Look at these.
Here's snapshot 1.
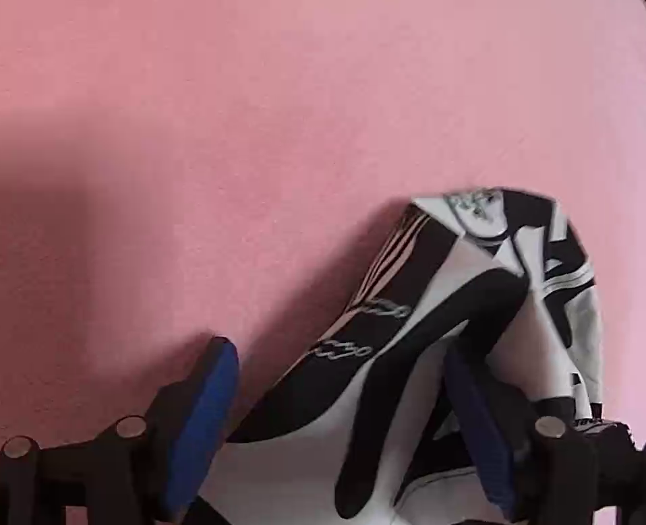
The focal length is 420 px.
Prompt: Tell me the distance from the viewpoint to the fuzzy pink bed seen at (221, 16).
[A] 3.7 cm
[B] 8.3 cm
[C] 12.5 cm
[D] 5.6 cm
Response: [C]

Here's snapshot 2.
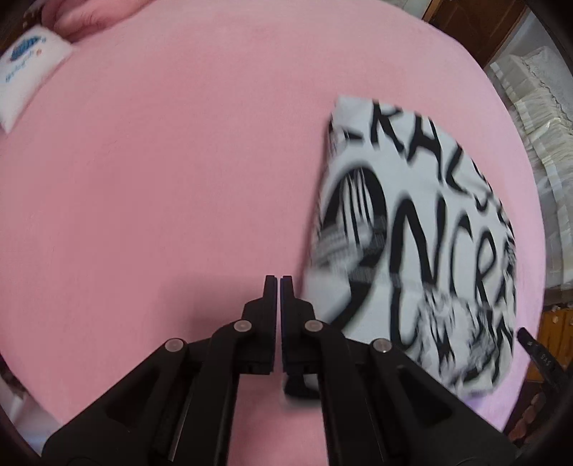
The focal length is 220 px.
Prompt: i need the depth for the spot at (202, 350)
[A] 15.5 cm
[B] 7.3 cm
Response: [B]

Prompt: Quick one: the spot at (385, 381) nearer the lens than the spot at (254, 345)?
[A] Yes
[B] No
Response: [A]

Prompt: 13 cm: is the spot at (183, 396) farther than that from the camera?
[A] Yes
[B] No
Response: [B]

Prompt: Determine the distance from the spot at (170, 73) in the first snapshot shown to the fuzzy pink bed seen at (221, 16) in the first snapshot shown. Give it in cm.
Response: 3.0 cm

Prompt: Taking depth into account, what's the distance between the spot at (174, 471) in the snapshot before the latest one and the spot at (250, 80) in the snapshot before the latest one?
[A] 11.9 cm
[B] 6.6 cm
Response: [A]

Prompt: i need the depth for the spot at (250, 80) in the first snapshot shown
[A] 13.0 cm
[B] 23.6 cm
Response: [A]

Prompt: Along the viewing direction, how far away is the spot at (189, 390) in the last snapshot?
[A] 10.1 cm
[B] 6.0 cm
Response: [B]

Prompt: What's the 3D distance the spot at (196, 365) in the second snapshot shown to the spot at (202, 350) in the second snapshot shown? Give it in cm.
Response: 0.7 cm

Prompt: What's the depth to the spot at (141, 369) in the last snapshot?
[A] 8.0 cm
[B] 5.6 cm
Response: [B]

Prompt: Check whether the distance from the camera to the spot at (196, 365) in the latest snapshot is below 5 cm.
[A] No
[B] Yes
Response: [A]

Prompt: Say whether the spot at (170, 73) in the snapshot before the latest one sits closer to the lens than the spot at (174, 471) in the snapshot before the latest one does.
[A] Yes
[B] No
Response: [B]

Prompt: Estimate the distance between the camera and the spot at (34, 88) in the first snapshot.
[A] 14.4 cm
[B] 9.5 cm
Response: [B]

